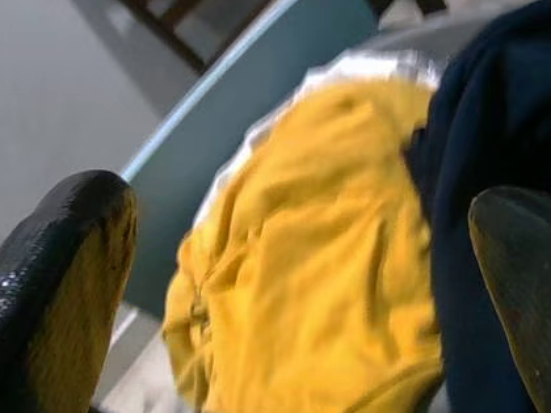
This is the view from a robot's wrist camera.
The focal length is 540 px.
How far is pixel (510, 112) from me, looking through this camera (millimeters)? 249
i need the depth for pixel (430, 397)
Answer in millimeters. 253
Check which of pixel (305, 231) and pixel (535, 121) is farther from the camera. pixel (305, 231)
camera to pixel (549, 366) distance pls
Answer in millimeters. 79
Am I right that pixel (201, 236) is closer to the camera than pixel (369, 321), or not? Reply YES or NO. NO
How far from pixel (510, 112) is pixel (305, 231) (millimeters)? 129
